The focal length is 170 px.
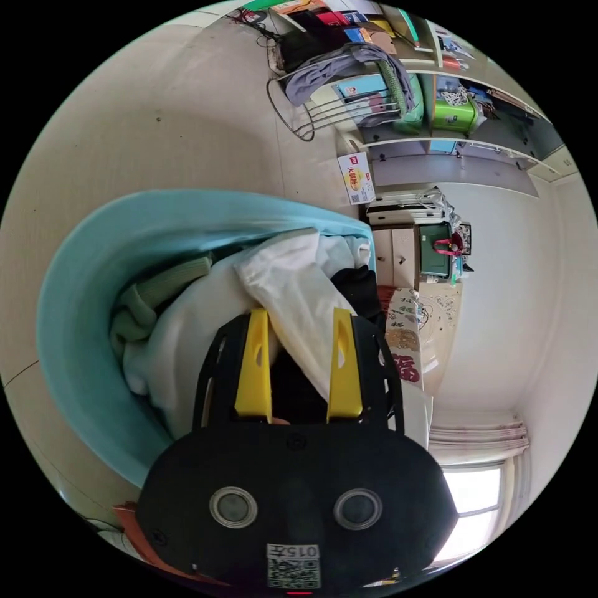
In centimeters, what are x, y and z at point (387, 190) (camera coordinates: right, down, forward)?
(115.0, -151.3, 186.6)

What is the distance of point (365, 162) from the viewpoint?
4.511 feet

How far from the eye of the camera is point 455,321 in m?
2.26

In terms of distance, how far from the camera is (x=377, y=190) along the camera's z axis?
193.1 cm

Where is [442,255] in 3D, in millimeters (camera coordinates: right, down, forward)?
(1855, -649, 1801)

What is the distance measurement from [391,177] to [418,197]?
691mm

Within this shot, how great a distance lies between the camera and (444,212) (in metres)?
1.42

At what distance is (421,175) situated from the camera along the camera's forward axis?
162.5 centimetres

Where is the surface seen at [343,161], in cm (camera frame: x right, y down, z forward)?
(43.9, -147.9, 141.8)

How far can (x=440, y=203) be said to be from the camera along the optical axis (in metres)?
1.39

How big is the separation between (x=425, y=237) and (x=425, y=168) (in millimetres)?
1009

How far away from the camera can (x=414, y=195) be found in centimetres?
155.6

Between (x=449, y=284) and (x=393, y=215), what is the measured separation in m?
1.45

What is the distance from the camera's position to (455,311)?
2.22 meters

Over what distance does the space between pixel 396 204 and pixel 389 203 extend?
0.09 metres

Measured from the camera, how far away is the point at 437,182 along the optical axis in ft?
4.90

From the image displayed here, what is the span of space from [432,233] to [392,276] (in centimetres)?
82.4
